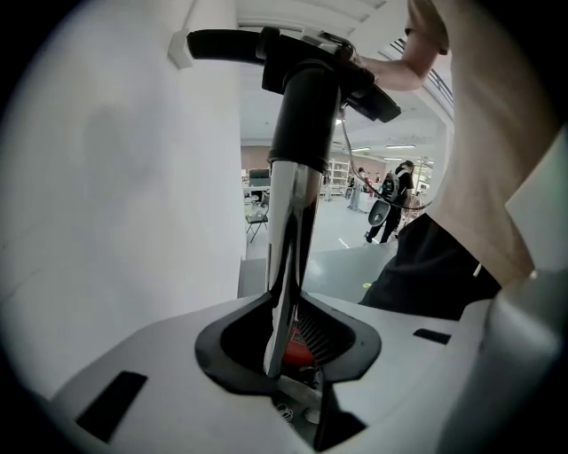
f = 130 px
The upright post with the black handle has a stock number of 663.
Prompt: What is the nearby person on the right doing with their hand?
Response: Their hand is at the black handle on top of the post.

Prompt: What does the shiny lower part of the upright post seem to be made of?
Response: Polished metal, probably chrome-plated

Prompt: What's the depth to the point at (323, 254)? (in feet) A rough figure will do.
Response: 6 feet.

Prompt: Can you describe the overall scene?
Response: A shiny upright post with a black top and a handle stands in the foreground, rising from a pale base beside a white wall. Someone in a light top and dark bottoms is close by on the right. Behind them is a bright indoor room with shelves, a chair and other people.

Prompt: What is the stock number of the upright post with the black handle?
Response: 663

